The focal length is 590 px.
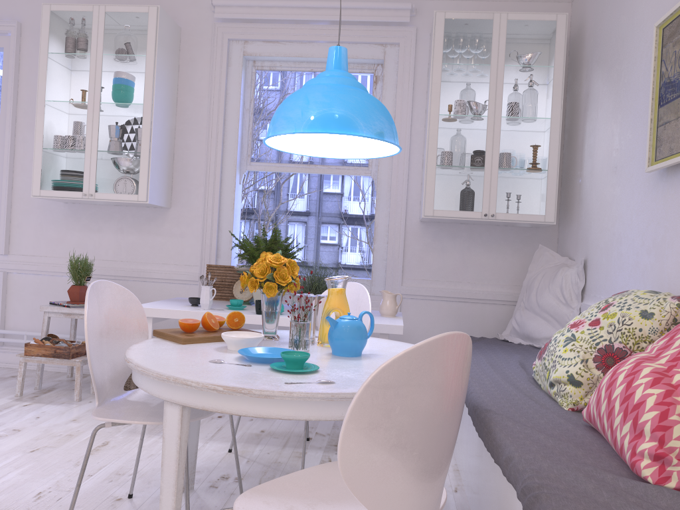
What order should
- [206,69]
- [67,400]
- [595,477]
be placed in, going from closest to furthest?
[595,477], [67,400], [206,69]

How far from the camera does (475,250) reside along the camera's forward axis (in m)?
4.07

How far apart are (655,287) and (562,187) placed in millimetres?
1640

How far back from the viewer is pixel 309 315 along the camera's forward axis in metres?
2.21

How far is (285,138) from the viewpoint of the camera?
2569 millimetres

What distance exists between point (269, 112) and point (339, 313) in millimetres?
2553

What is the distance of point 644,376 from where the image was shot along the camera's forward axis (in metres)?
1.51

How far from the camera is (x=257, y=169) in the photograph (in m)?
4.35

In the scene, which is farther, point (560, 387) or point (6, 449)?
point (6, 449)

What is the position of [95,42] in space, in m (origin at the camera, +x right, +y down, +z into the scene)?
(-1.63, -1.41, 3.92)

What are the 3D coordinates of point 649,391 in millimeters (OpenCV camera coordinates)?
(767, 338, 1458)

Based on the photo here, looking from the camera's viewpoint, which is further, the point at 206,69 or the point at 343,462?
the point at 206,69

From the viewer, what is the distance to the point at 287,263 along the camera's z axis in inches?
87.5

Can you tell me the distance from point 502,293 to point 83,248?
9.96ft

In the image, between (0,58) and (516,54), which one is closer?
(516,54)

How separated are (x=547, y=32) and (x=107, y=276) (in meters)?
3.42

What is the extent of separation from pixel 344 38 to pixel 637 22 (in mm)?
1966

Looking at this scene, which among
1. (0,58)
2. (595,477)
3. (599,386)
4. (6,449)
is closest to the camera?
(595,477)

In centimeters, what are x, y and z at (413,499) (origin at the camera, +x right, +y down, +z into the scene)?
(14, 46, 111)

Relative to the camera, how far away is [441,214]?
12.2 ft

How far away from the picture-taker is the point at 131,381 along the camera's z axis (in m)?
3.71

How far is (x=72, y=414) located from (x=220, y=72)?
2487 mm

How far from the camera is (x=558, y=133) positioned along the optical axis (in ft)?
11.9
